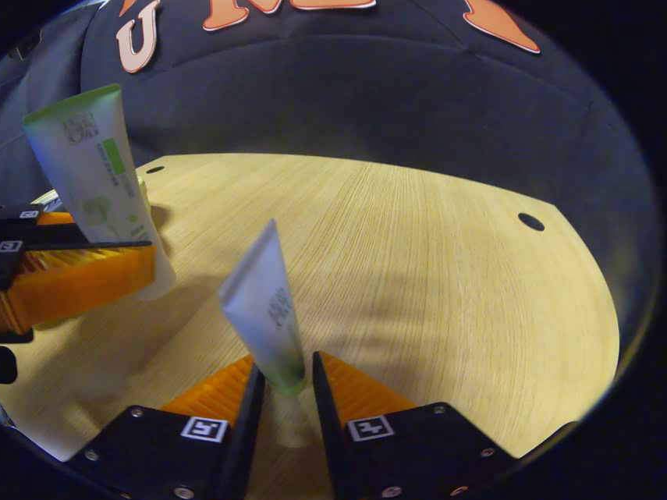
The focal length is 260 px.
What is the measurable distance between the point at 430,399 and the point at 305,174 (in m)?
0.405

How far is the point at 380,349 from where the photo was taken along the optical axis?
6.58 inches

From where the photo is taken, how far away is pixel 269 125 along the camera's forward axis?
1.495 ft

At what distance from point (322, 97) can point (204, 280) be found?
406 millimetres

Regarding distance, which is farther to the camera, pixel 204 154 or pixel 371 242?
pixel 204 154

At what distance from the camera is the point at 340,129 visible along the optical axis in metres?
0.429

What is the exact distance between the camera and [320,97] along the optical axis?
0.380 m

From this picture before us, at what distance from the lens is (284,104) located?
0.406 m

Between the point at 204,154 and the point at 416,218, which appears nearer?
the point at 416,218

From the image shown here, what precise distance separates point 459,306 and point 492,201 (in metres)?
0.275

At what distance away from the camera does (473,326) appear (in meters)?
0.179

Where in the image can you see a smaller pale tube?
(266, 313)

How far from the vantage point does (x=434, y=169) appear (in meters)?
0.437

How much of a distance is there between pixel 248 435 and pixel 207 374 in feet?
0.314

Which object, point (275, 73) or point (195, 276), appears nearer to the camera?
point (195, 276)

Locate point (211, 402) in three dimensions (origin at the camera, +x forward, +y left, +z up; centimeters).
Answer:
(7.8, 4.8, -7.5)

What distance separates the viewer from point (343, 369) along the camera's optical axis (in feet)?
0.398

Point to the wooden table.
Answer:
(406, 274)

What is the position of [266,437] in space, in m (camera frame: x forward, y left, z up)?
(0.106, 0.032, -0.129)
